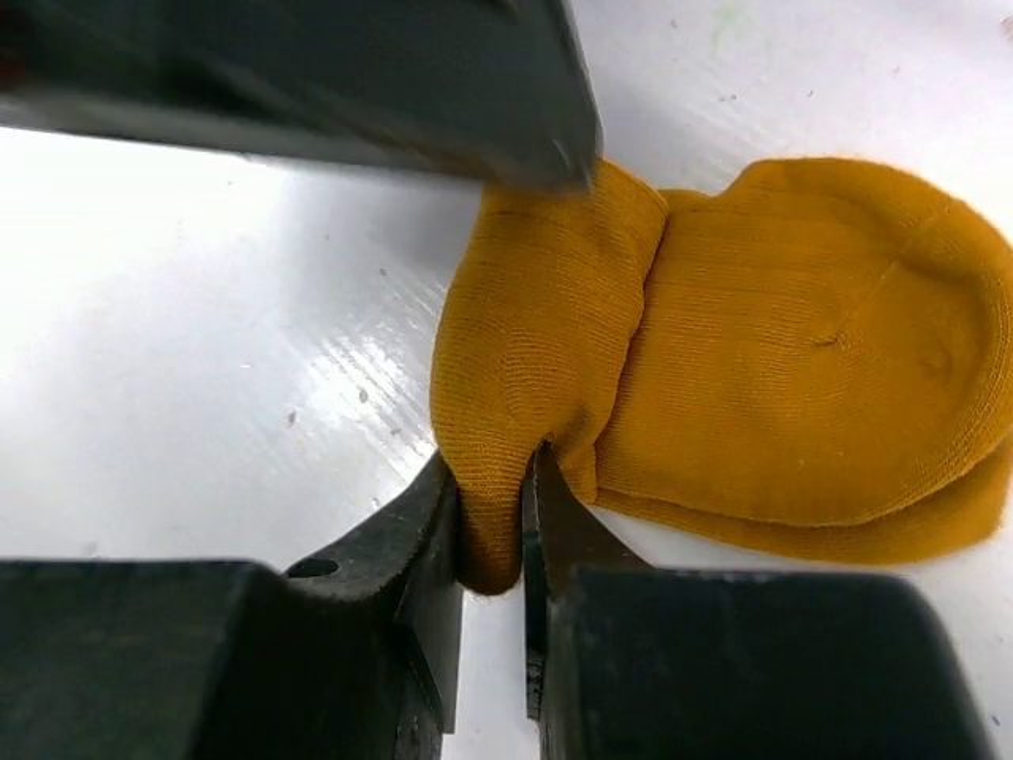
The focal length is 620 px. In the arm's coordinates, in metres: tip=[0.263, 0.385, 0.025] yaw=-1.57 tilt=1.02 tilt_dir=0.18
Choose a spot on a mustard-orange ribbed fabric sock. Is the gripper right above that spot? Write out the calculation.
Mustard-orange ribbed fabric sock: at (765, 364)
Going straight down, the gripper lands at: (515, 454)
Gap right in the image ≈ 0.061 m
Gap up in the image ≈ 0.019 m
Image right, in the arm's axes = (cos(yaw), sin(yaw)) = (cos(-1.57), sin(-1.57)) = (0.001, -1.000)
Image up, in the arm's axes = (-sin(yaw), cos(yaw)) = (1.000, 0.001)
Move = gap right × image right + gap up × image up = 0.061 × (0.001, -1.000) + 0.019 × (1.000, 0.001) = (0.019, -0.061) m
Target = tip + move = (0.263, 0.385) + (0.019, -0.061) = (0.282, 0.324) m
Length of the move = √(0.019² + (-0.061)²) = 0.064 m
Lined up (within 0.02 m)? 0.064 ≥ 0.02, so no
